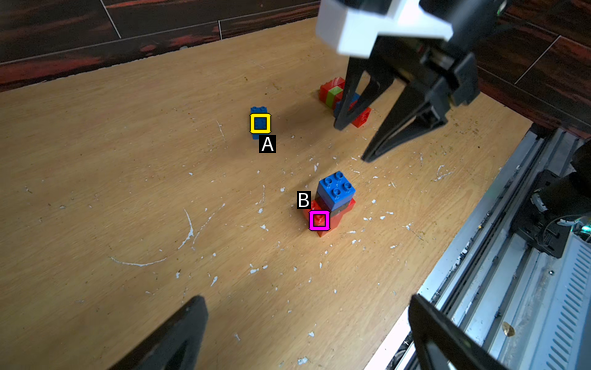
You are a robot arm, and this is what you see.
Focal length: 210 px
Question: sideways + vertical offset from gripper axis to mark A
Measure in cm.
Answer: left by 7.6 and up by 1.2

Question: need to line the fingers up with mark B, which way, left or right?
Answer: right

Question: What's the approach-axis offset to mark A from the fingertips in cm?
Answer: 33.0

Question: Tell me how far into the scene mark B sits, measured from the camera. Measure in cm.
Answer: 25.7

